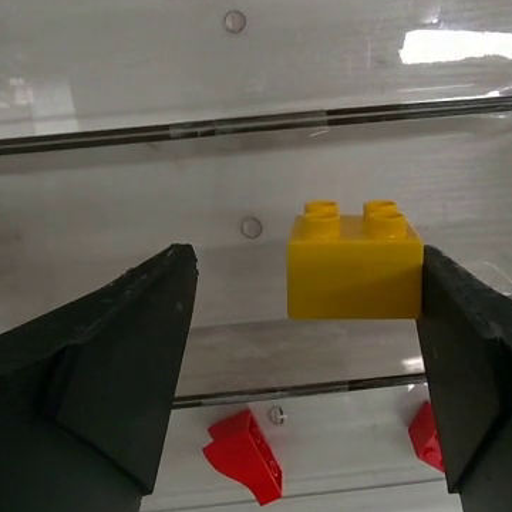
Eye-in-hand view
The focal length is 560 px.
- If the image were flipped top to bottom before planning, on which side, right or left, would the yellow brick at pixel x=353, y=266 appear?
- Right.
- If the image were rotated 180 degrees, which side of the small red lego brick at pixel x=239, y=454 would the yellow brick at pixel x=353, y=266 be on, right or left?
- Left.
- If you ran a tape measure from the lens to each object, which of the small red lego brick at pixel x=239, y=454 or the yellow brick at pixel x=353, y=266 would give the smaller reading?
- The yellow brick.
